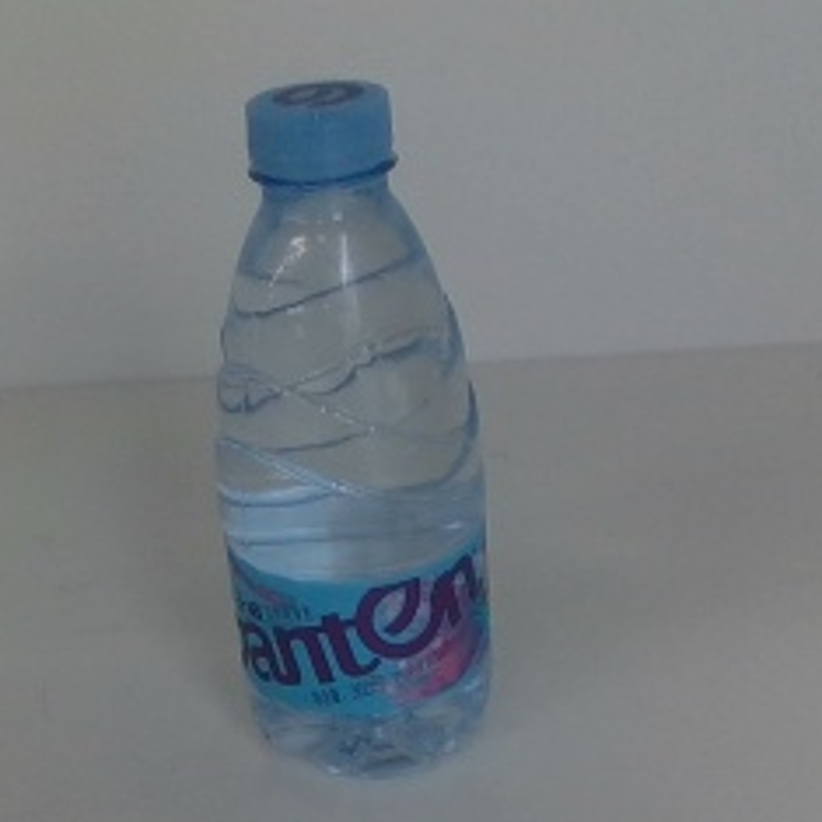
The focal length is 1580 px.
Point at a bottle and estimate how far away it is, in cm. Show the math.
Location: (348, 466)
Endpoints: (317, 85), (375, 776)
Apparent size = sqrt((375 - 317)^2 + (776 - 85)^2) = 693 px
Physical size ≈ 16.8 cm
Depth = focal length * physical size / apparent size = 1580 * 16.8 / 693 = 38.3 cm
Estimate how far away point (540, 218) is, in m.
0.604
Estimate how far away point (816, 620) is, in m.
0.454
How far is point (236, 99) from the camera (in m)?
0.595
